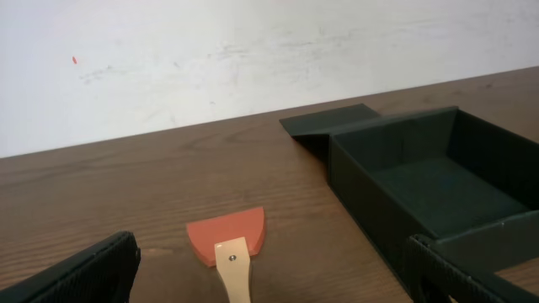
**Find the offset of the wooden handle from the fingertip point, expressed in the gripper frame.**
39 millimeters to the left, 146 millimeters down, 127 millimeters forward

